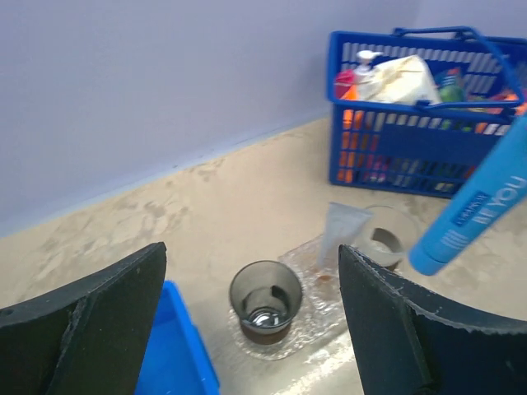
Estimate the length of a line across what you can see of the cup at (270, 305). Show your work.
Real size ≈ 9.4 cm
Endpoints: (252, 262), (284, 337)
Apparent size = √((284 - 252)² + (337 - 262)²) = 82 px
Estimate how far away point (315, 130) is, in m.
0.756
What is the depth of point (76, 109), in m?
0.519
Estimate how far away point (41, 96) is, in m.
0.482
